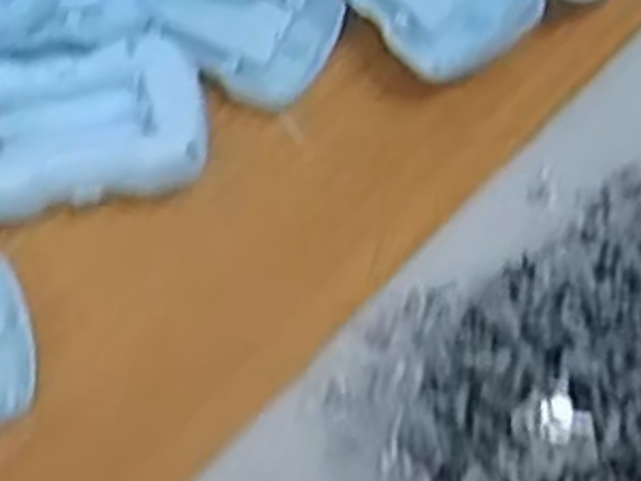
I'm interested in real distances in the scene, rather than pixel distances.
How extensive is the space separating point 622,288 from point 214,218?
0.140m

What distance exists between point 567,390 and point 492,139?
0.130m

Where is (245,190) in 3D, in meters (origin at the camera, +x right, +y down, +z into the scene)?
(-0.027, -0.018, 0.463)

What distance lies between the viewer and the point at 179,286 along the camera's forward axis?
445mm

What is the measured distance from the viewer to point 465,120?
0.486 meters

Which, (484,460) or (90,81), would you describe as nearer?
(484,460)

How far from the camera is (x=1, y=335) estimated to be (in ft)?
1.345

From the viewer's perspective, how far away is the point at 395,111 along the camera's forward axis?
0.478 meters

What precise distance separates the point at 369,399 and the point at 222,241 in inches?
3.25

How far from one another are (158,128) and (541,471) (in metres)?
0.164

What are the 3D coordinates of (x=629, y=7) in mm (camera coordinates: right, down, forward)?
(121, -91, 515)

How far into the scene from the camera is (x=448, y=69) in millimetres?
465

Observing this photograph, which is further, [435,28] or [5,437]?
[435,28]

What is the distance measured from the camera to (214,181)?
461 mm

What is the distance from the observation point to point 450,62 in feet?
1.525

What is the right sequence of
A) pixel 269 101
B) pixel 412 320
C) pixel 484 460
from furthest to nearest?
pixel 269 101 → pixel 412 320 → pixel 484 460

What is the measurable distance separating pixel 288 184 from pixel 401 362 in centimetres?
8.4

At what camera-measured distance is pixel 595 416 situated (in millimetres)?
387

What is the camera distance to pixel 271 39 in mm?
474

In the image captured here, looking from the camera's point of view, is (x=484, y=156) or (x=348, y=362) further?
(x=484, y=156)

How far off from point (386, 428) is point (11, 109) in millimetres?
161

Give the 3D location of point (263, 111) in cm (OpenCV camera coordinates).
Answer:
(-2.1, -4.7, 47.0)

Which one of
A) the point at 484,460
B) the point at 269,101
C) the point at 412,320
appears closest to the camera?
the point at 484,460
